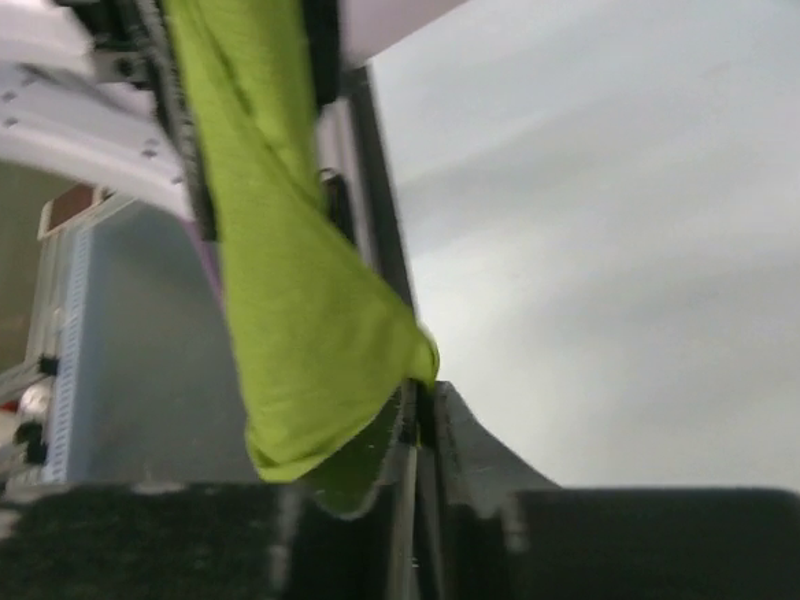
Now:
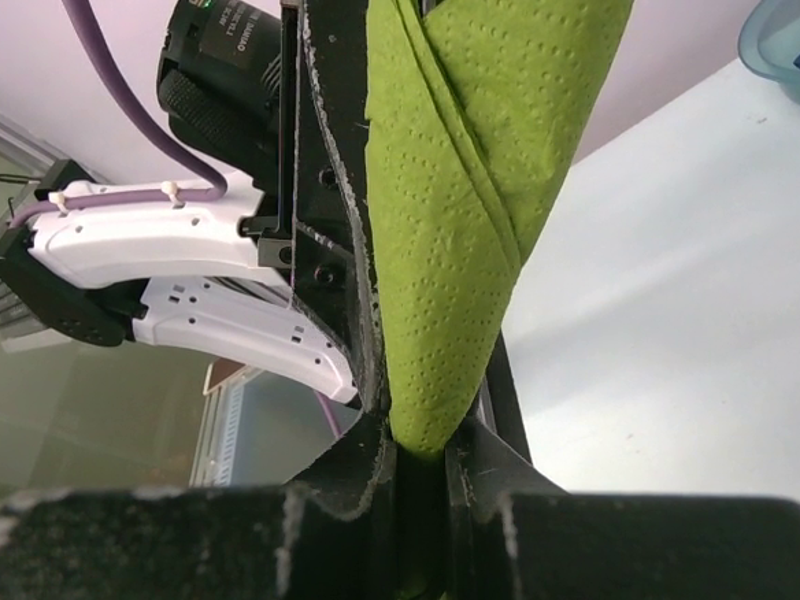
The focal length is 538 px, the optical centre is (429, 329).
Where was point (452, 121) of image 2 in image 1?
moved
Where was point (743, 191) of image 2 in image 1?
[644, 35]
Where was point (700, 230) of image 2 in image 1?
[598, 74]
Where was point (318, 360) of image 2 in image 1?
[176, 180]
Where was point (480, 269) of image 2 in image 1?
moved
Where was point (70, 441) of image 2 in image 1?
out of view
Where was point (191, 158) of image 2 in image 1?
moved
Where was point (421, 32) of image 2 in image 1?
moved
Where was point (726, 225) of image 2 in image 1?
[624, 70]
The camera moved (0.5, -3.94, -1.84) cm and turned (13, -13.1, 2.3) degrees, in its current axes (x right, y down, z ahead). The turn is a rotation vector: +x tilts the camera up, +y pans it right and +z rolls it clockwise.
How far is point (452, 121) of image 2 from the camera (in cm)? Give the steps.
Match in image 1: it moved, so can't triangulate
Depth by eye ≈ 7.7 cm
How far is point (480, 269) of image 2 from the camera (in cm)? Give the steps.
Match in image 1: it moved, so can't triangulate
Depth by eye ≈ 8.6 cm
